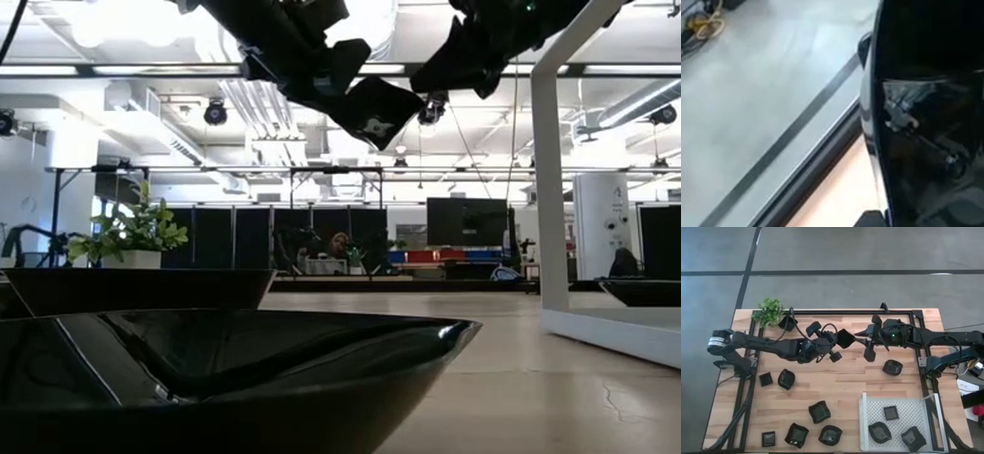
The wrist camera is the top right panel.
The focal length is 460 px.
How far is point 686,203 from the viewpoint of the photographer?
6.363 feet

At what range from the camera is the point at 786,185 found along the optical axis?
43.8 cm

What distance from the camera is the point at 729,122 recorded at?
7.459 ft

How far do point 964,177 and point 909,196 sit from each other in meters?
0.020

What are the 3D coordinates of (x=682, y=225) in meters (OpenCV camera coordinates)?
(-0.597, 0.449, 1.845)

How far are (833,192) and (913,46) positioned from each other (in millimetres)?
322

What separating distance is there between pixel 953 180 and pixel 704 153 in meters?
2.128

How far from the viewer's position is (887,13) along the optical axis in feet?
0.376

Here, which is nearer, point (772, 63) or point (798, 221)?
point (798, 221)

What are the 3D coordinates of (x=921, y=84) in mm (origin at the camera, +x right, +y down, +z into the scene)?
(24, -7, 124)

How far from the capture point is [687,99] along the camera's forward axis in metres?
2.608

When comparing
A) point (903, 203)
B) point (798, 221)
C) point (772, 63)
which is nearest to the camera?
point (903, 203)

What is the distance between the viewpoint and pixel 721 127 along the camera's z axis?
88.74 inches

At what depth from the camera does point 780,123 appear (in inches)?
82.47

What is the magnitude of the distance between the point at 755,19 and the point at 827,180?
270.3cm

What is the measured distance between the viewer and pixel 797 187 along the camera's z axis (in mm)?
434

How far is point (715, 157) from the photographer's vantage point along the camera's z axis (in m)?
2.094

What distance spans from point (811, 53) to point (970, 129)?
2.332m

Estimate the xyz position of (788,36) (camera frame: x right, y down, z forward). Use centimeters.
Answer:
(-24.2, -42.9, 267.1)

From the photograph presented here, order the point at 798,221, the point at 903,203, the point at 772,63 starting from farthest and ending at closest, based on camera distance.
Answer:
the point at 772,63 > the point at 798,221 > the point at 903,203

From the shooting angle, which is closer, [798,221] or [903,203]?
[903,203]

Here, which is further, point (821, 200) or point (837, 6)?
point (837, 6)
